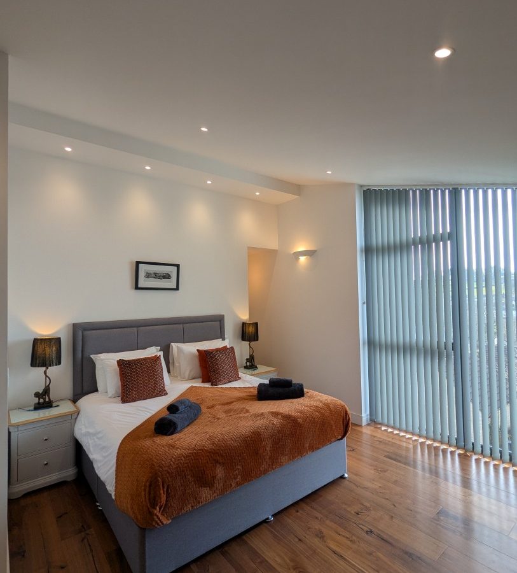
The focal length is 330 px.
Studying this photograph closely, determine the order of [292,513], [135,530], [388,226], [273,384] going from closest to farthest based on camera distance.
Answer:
[135,530] < [292,513] < [273,384] < [388,226]

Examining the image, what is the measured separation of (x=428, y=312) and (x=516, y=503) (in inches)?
70.3

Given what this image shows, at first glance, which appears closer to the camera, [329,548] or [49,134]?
[329,548]

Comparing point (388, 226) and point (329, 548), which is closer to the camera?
point (329, 548)

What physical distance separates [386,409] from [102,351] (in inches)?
132

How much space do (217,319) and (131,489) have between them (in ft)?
9.10

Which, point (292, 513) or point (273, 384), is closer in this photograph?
point (292, 513)

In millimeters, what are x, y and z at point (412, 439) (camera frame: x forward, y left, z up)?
(3744, -1724, -1714)

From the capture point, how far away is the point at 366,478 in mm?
2994

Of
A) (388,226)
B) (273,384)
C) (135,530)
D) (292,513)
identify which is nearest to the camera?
(135,530)

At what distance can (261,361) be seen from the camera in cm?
563

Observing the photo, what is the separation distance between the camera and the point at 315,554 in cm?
212

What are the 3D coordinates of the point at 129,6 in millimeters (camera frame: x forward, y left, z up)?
(1585, 612, 1326)

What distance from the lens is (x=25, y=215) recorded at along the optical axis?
320cm

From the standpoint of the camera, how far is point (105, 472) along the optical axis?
2264 mm

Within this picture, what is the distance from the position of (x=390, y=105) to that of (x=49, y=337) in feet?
11.5

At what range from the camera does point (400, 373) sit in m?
3.91

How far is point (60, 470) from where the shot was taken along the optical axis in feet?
9.72

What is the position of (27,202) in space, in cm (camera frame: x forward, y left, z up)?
(321, 223, 81)

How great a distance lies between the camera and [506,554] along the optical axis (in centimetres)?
209

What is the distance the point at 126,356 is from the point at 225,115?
2.51 metres

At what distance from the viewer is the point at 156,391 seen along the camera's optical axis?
3.21 m

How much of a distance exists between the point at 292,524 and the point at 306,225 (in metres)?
3.53
